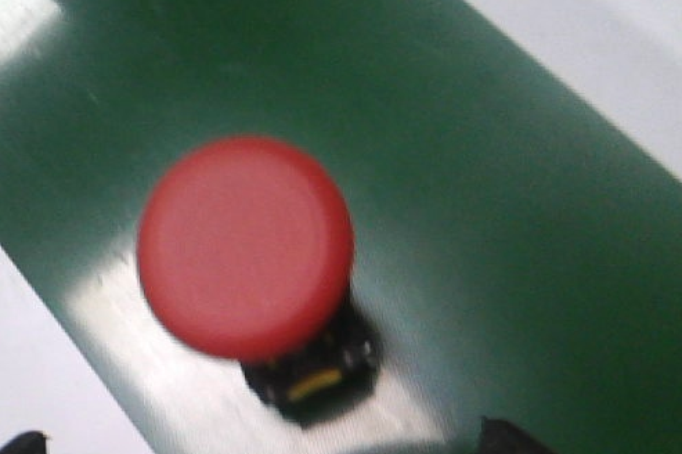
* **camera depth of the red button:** 111 millimeters
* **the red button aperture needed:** 36 millimeters
